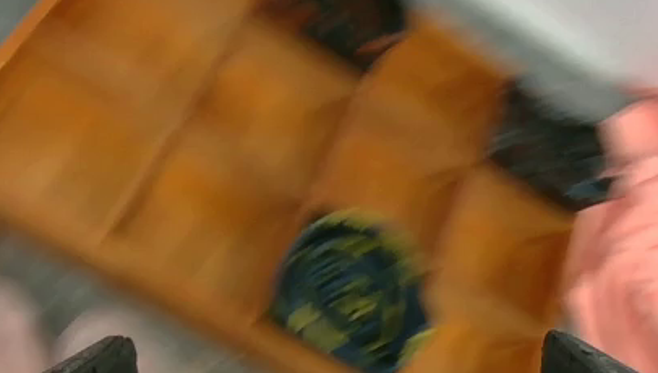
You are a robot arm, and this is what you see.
How far into the scene is point [292, 132], counting from the camera? [cm] Tell me briefly. Estimated at 45.1 centimeters.
Would you say point [222, 15] or point [328, 310] is farther from the camera? Tell me briefly. The more distant is point [222, 15].
30 centimeters — is point [452, 90] closer than that to the camera? Write 1 for yes and 0 for no. 0
Find the distance between point [360, 276] and the camera. [cm] Tell me briefly. It's about 38.4 centimeters away.
